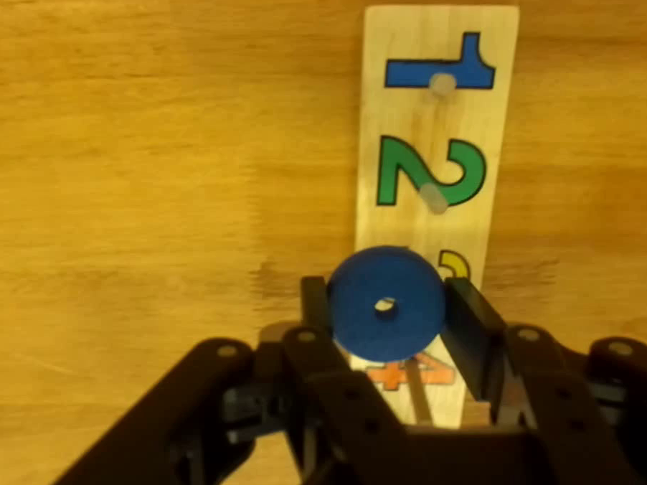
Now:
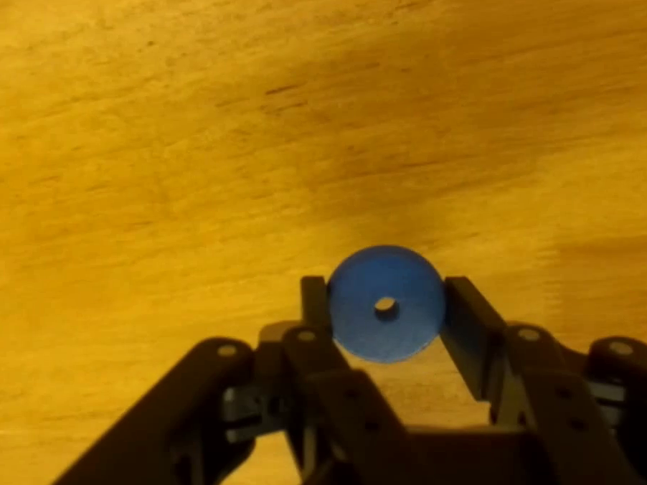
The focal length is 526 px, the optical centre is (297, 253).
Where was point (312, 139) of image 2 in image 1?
[47, 38]
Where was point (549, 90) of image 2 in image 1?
[249, 26]
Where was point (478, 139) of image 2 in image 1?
[191, 61]
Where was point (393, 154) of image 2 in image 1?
[119, 64]
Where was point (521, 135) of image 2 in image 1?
[226, 63]
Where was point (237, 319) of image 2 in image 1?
out of view
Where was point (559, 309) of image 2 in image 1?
[258, 220]
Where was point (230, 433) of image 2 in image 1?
on the gripper
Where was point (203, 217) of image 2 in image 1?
out of view
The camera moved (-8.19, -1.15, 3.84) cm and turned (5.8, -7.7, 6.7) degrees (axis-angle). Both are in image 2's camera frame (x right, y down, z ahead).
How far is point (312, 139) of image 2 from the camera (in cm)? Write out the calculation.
In image 1: (47, 38)
Lens distortion: small
With the camera's turn undone = (47, 38) rotated by (-5.8, 7.7, -6.7) degrees = (117, 131)
Parallax in x = 117 - 312 = -195 px
Pixels from centre = 117 - 297 = -180 px
Depth = (focal length * move right - pixels from centre * move ahead) / parallax = (526 * (-8.19) - (-180) * 3.84) / (-195) = (-4307.94 - (-691.2)) / (-195) = -3616.74 / (-195) = 18.5 cm
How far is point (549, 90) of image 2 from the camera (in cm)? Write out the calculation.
In image 1: (249, 26)
Lens distortion: small
With the camera's turn undone = (249, 26) rotated by (-5.8, 7.7, -6.7) degrees = (298, 91)
Parallax in x = 298 - 549 = -251 px
Pixels from centre = 298 - 297 = 1 px
Depth = (focal length * move right - pixels from centre * move ahead) / parallax = (526 * (-8.19) - 1 * 3.84) / (-251) = (-4307.94 - 3.84) / (-251) = -4311.78 / (-251) = 17.2 cm
